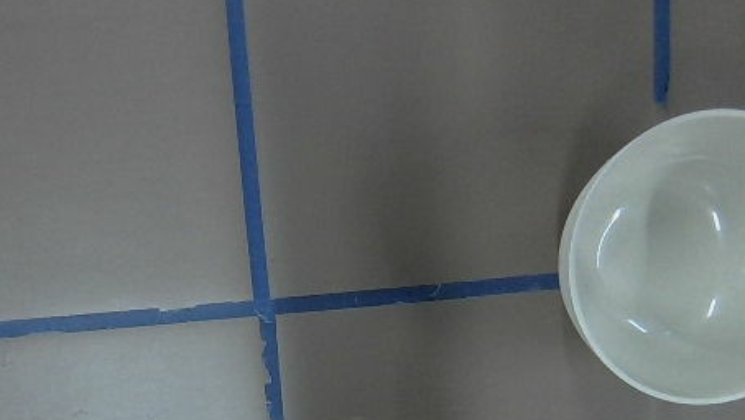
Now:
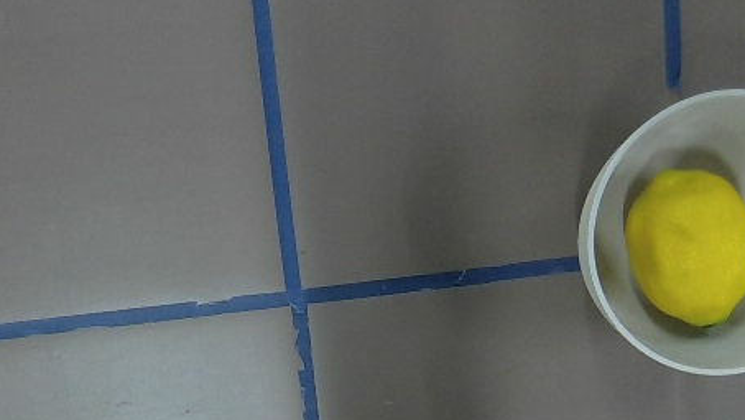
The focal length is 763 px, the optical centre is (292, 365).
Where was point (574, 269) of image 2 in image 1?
[553, 287]
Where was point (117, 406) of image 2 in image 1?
[73, 415]
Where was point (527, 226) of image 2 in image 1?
[506, 241]
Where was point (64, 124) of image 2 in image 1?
[23, 116]
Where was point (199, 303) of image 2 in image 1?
[162, 311]
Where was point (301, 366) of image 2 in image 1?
[268, 379]
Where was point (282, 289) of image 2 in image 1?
[249, 298]
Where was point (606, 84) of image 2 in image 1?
[592, 97]
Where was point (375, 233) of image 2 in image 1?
[349, 243]
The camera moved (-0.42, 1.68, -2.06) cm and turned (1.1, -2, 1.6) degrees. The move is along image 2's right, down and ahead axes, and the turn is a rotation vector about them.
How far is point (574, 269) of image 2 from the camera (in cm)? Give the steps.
Match in image 1: (553, 287)
Lens distortion: small
Corrected for the turn = (553, 287) rotated by (-1.1, 2, -1.6) degrees = (580, 293)
Shift in y = 293 − 269 = 24 px
Pixels from centre = 293 − 365 = -72 px
Depth = (focal length × move down − pixels from centre × move ahead) ÷ shift = (763 × 1.68 − (-72) × (-2.06)) ÷ 24 = (1281.84 − 148.32) ÷ 24 = 1133.52 ÷ 24 = 47.2 cm
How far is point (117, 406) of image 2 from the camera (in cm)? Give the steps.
Match in image 1: (73, 415)
Lens distortion: small
Corrected for the turn = (73, 415) rotated by (-1.1, 2, -1.6) degrees = (103, 435)
Shift in y = 435 − 406 = 29 px
Pixels from centre = 435 − 365 = 70 px
Depth = (focal length × move down − pixels from centre × move ahead) ÷ shift = (763 × 1.68 − 70 × (-2.06)) ÷ 29 = (1281.84 − (-144.2)) ÷ 29 = 1426.04 ÷ 29 = 49.2 cm
